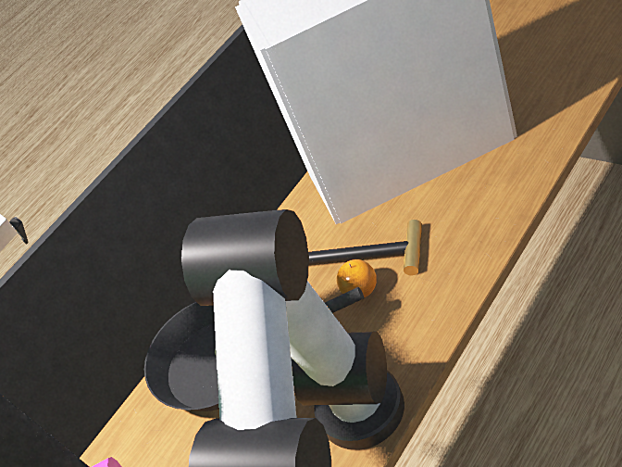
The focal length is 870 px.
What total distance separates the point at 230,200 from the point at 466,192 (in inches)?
28.56

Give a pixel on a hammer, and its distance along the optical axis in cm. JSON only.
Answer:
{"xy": [379, 250], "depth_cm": 156.5}

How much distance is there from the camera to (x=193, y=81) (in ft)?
6.47

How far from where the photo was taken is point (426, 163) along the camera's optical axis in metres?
1.65

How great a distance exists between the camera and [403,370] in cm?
140.2

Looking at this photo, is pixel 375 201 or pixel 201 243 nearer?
pixel 201 243

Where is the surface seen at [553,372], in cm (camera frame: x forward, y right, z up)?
(224.9, 62.5, -35.7)

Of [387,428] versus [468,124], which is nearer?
[387,428]

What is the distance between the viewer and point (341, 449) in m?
1.34

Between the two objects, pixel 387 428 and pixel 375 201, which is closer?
pixel 387 428

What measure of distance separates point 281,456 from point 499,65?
3.155ft

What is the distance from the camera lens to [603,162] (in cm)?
268.1

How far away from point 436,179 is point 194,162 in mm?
627

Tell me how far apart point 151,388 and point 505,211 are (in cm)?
69.7

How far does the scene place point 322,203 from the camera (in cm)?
173.2

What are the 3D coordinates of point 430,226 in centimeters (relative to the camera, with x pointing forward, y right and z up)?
(159.6, 22.0, 1.3)

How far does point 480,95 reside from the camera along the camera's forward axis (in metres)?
1.59

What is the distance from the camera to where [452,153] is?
5.421 ft
